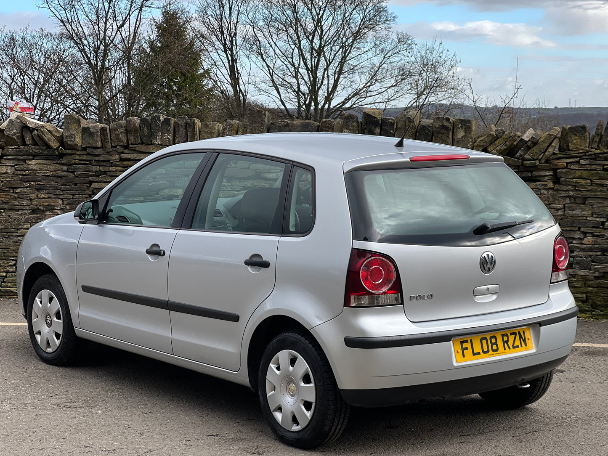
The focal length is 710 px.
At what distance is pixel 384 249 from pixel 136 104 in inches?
1063

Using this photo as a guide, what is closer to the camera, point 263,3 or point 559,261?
point 559,261

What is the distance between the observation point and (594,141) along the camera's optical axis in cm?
725

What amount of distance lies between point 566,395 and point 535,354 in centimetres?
132

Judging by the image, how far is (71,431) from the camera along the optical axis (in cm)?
390

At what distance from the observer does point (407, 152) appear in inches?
148

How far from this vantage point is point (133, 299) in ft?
14.7

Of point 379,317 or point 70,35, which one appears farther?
point 70,35

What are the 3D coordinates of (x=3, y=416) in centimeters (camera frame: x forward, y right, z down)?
(418, -177, 111)

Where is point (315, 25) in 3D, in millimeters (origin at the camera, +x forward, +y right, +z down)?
(32062, 513, -9145)

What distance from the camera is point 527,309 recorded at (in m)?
3.64

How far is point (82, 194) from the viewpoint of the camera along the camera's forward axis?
8773 mm

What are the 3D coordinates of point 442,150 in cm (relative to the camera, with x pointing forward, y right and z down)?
(391, 76, -42)

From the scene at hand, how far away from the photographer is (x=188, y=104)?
3209 centimetres

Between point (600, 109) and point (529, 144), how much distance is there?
86.6 ft

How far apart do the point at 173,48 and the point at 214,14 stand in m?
7.17

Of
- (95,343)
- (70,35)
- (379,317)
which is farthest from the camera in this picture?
(70,35)

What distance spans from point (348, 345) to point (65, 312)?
269cm

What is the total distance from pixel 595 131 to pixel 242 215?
4705mm

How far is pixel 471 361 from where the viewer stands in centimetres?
339

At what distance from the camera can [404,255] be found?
3.31 metres

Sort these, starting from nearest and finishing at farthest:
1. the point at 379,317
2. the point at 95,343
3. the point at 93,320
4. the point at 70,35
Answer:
the point at 379,317, the point at 93,320, the point at 95,343, the point at 70,35

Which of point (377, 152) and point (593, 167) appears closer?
point (377, 152)
